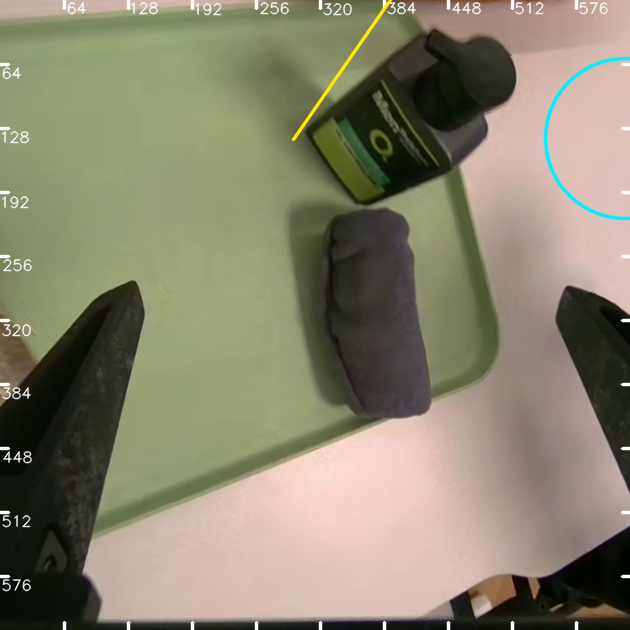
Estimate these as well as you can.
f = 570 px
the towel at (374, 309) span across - 0.056 m
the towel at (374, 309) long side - 0.123 m
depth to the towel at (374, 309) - 0.322 m
